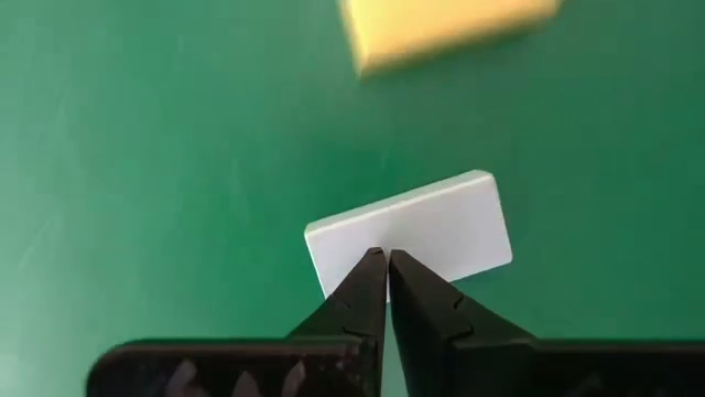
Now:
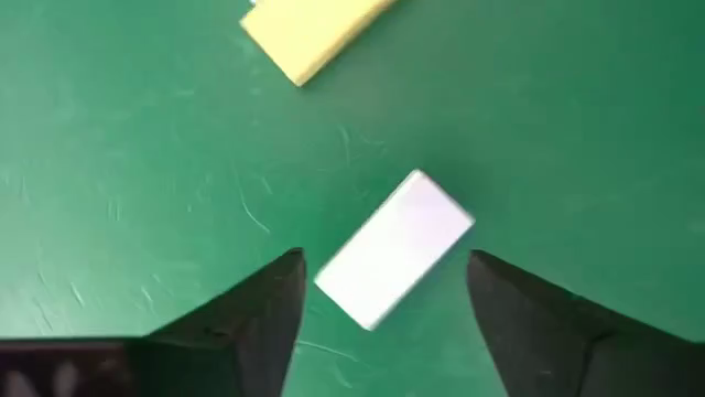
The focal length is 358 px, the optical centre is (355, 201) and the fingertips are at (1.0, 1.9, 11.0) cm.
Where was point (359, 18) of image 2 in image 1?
[471, 21]
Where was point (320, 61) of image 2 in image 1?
[406, 47]
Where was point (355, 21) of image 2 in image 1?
[464, 23]
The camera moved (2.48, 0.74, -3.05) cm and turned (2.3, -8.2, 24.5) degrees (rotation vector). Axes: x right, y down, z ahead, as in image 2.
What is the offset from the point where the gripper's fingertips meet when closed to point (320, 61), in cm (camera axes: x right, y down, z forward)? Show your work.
Same point in image 1: (406, 47)
Lens distortion: small
Corrected for the turn = (406, 47) rotated by (-2.3, 8.2, -24.5) degrees = (390, 43)
Parallax in x = 390 − 320 = 70 px
Pixels from centre = 390 − 355 = 35 px
Depth = (focal length × move right − pixels from centre × move ahead) ÷ parallax = (358 × 2.48 − 35 × (-3.05)) ÷ 70 = (887.84 − (-106.75)) ÷ 70 = 994.59 ÷ 70 = 14.2 cm
Right of the camera = (x − centre x) × depth ÷ focal length = (320 − 355) × 14.2 ÷ 358 = -1.4 cm
Down from the camera = (y − centre y) × depth ÷ focal length = (61 − 201) × 14.2 ÷ 358 = -5.6 cm
From the fingertips = (right, down, depth) − fingertips = (-1.4, -5.6, 14.2) − (1.0, 1.9, 11.0) = (-2.4, -7.5, 3.2) cm
Between the fingers? no
